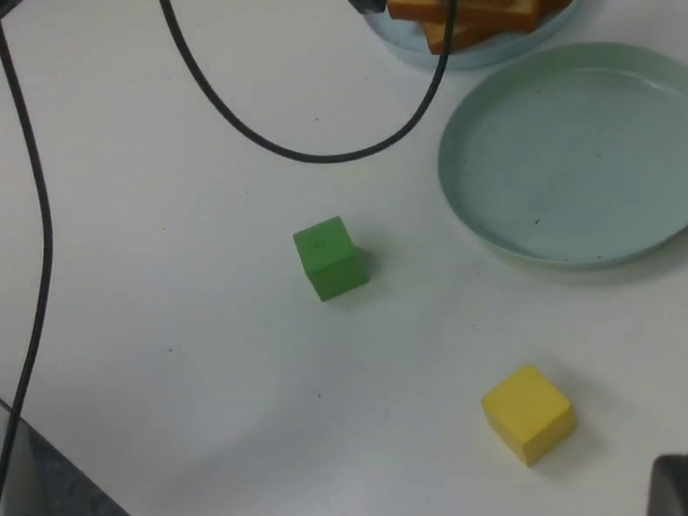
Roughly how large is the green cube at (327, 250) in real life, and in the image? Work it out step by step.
Actual size ~ 4.7 cm
Endpoints: (316, 225), (345, 291)
Size in the image = sqrt((345 - 316)**2 + (291 - 225)**2) = 72 px
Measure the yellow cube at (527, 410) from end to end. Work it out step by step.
Actual size ~ 4.4 cm
Endpoints: (503, 380), (555, 445)
Size in the image = sqrt((555 - 503)**2 + (445 - 380)**2) = 83 px
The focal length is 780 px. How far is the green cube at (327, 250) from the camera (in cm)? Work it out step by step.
Depth = focal length * actual size / size in the image = 780 * 4.7 / 72 = 50.9 cm
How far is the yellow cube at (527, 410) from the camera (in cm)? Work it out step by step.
Depth = focal length * actual size / size in the image = 780 * 4.4 / 83 = 41.3 cm
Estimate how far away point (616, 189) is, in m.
0.51
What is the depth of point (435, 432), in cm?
45.6
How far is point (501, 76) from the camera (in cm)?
56.3
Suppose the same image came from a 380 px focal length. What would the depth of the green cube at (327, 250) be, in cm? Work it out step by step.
Depth = focal length * actual size / size in the image = 380 * 4.7 / 72 = 24.8 cm
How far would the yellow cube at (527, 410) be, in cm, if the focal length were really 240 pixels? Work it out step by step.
Depth = focal length * actual size / size in the image = 240 * 4.4 / 83 = 12.7 cm
